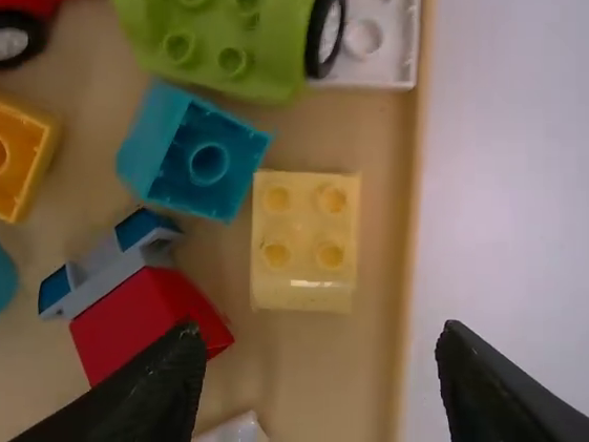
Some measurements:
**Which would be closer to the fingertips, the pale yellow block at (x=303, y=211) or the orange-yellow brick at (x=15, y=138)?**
It's the pale yellow block that's closer.

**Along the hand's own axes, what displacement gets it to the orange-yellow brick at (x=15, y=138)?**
It's 9.2 cm left, 3.4 cm up and 4.8 cm forward in the gripper's frame.

